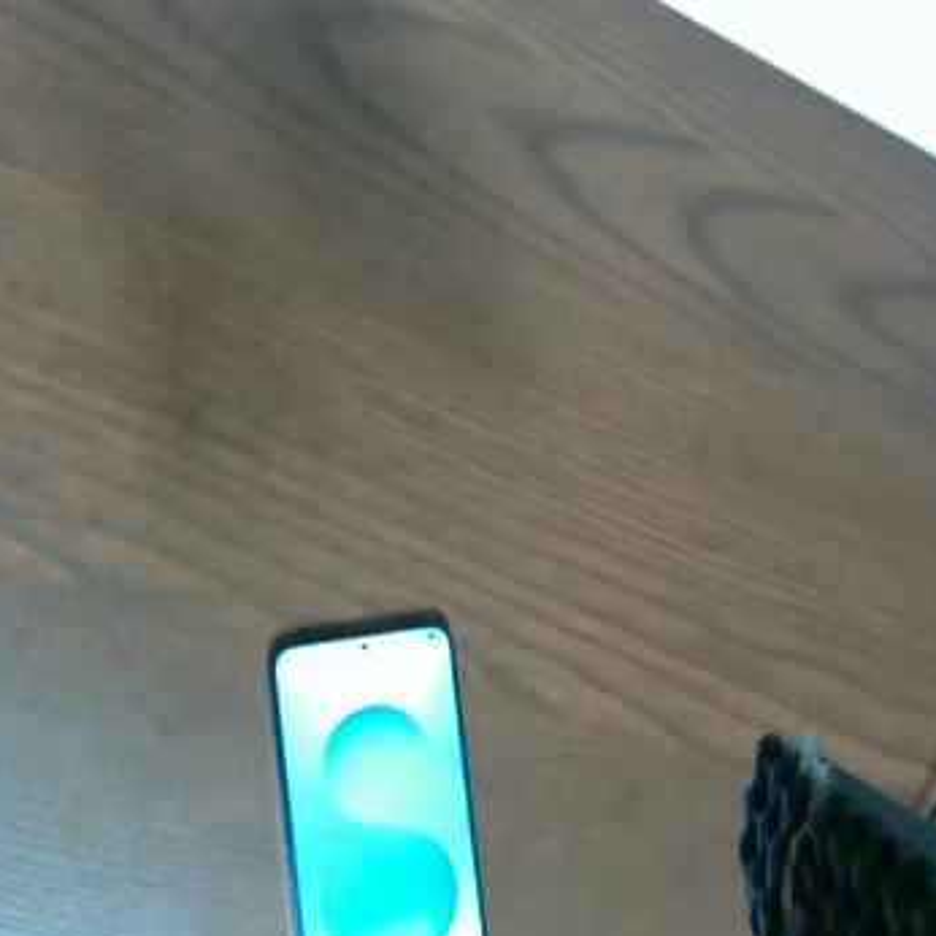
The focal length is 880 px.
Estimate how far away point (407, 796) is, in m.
0.34
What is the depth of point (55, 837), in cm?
30.6
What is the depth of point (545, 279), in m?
0.40
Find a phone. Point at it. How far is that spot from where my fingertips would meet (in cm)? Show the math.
Where the fingertips would meet: at (361, 799), depth: about 9.5 cm
Phone: at (366, 674), depth: about 34.2 cm
Ahead = object depth - fingertip depth = 34.2 - 9.5 = 24.7 cm
Right of the fingertips: about 0.0 cm
Down from the fingertips: about 3.9 cm
Total distance = sqrt(ahead^2 + right^2 + down^2) = sqrt(24.7^2 + 0.0^2 + 3.9^2) = 25.0 cm
